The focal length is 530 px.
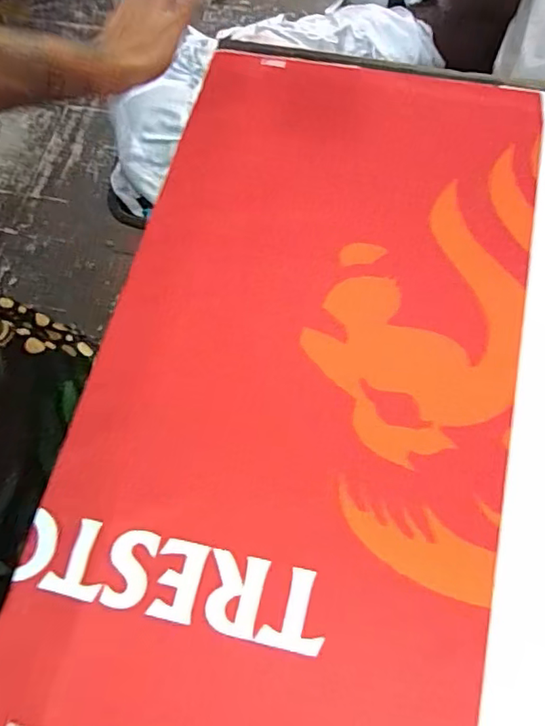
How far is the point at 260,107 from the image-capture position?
0.53 m

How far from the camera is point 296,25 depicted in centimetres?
88.1

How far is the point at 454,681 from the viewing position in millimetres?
411

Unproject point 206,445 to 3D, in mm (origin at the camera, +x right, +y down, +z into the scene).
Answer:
(-50, 63, 483)

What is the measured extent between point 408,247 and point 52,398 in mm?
354

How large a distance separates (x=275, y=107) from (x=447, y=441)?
38.0 centimetres

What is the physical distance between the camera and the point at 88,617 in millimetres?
473

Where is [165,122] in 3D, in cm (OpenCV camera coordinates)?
(-17.4, -41.4, 88.1)

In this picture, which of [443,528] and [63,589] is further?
[63,589]

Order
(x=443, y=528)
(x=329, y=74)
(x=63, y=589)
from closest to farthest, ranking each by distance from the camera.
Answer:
1. (x=443, y=528)
2. (x=63, y=589)
3. (x=329, y=74)

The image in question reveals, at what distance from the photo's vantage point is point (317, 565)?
447 mm

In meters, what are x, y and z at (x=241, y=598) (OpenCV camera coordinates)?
(-0.016, 0.175, 0.453)

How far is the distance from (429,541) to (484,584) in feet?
0.17

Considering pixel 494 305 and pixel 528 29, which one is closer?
pixel 494 305

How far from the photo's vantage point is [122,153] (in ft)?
2.99

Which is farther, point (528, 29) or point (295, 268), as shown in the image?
point (528, 29)

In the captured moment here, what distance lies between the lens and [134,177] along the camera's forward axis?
0.90 m

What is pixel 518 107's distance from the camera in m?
0.48

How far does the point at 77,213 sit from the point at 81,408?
1151 mm

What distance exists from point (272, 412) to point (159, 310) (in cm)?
13.7

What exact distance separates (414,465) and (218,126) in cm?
38.4

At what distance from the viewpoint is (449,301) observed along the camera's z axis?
46.6 centimetres

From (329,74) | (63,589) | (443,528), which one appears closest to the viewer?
(443,528)
